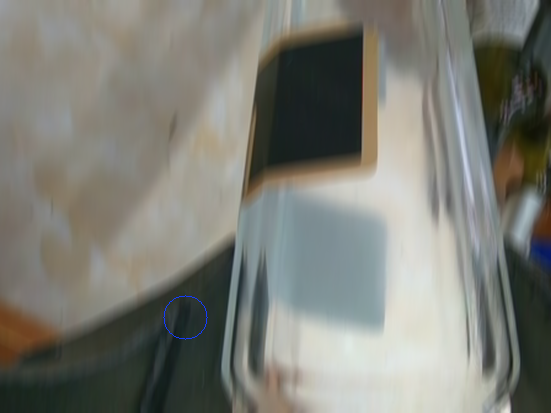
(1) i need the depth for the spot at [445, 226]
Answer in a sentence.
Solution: Looking through the camera, the spot at [445, 226] is about 4.2 in away.
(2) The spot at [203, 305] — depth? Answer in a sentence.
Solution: The distance from the camera to the spot at [203, 305] comes out to 4.2 in.
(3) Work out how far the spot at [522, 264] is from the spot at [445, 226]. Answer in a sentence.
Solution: The vector from the spot at [522, 264] to the spot at [445, 226] has a length of 1.0 in.
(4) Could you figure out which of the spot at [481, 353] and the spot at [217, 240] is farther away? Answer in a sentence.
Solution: In terms of distance to the camera, between the spot at [481, 353] and the spot at [217, 240] the larger belongs to the spot at [217, 240].
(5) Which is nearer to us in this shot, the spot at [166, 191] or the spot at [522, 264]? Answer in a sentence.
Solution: The spot at [166, 191] and the spot at [522, 264] differ in depth, and the closer of them is the spot at [522, 264].
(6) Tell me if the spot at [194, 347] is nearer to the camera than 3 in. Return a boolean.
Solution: False
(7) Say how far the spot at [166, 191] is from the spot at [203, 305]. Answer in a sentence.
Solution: The distance from the spot at [166, 191] to the spot at [203, 305] is 5.0 in.
